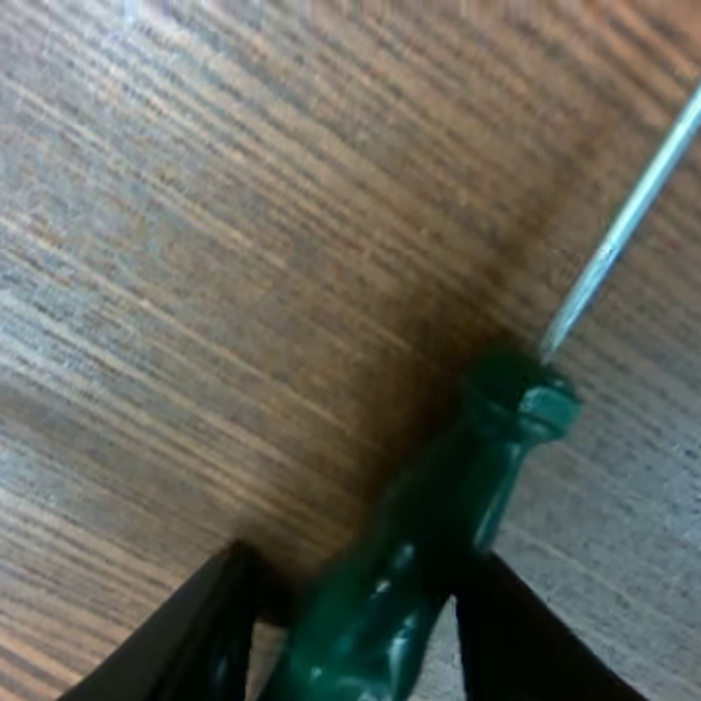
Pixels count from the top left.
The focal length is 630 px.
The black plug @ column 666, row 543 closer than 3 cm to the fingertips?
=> There isn't a black plug in this view.
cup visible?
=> nope
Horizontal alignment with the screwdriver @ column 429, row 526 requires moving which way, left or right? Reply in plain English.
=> In this image, the screwdriver @ column 429, row 526 sits on the gripper's right.
